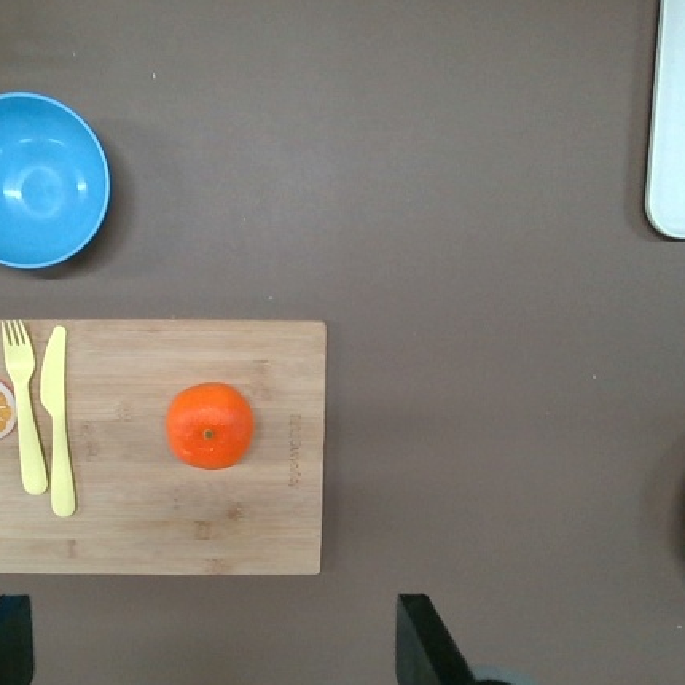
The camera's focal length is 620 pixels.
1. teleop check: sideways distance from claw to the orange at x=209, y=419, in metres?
Left 0.03 m.
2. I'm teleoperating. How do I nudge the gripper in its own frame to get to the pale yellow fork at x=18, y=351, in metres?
Left 0.20 m, up 0.05 m, forward 0.38 m.
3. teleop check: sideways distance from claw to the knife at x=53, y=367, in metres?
Left 0.17 m.
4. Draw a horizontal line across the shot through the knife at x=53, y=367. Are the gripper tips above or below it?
Below.
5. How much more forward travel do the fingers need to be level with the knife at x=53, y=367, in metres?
0.38 m.
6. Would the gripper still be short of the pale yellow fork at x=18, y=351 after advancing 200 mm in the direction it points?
Yep.
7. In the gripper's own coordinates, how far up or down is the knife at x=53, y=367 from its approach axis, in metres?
Up 0.04 m.
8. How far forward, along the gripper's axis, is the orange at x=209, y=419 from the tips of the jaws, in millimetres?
336 mm.
